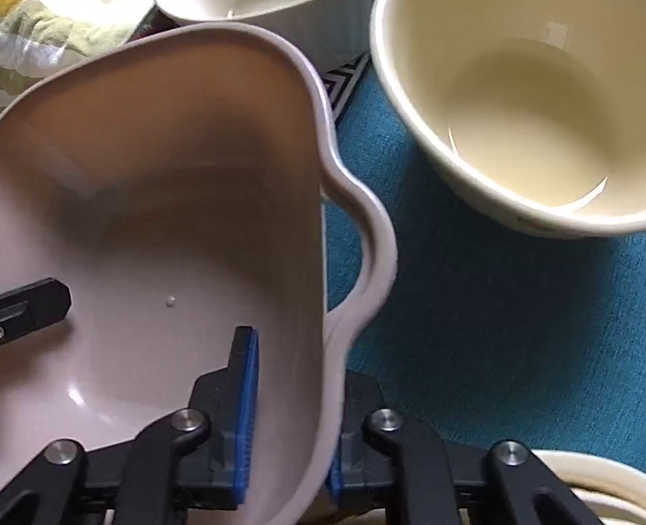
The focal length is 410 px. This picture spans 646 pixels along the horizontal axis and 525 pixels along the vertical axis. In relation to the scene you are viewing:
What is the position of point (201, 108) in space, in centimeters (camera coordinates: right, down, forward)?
(-4.2, -5.3, 13.0)

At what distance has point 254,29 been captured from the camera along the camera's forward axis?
0.330 ft

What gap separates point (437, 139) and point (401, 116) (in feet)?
0.034

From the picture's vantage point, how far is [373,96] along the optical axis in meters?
0.159

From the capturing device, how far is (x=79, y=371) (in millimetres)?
148

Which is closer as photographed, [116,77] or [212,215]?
[116,77]

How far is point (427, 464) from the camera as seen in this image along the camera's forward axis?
6.9 centimetres

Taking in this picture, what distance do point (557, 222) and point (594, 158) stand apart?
0.257 ft

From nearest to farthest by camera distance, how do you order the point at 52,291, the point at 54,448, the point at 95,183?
the point at 54,448 → the point at 52,291 → the point at 95,183

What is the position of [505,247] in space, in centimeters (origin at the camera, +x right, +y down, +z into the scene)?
(6.5, -0.5, 13.5)

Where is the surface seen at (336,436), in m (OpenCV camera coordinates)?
(0.003, 0.033, 0.073)

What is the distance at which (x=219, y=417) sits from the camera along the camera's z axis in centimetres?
8.1

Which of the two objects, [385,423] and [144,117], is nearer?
[385,423]

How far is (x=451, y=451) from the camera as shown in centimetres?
7.7

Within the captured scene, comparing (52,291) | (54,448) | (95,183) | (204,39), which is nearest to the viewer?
(54,448)

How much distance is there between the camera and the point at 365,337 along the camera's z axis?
140mm

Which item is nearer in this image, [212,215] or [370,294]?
[370,294]

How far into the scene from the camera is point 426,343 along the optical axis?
135mm

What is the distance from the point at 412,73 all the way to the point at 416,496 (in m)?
0.109

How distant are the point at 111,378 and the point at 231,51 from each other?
132 millimetres

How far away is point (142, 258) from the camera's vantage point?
0.513 ft

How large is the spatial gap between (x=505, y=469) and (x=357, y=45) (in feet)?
0.498

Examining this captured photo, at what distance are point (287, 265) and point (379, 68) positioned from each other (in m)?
0.070
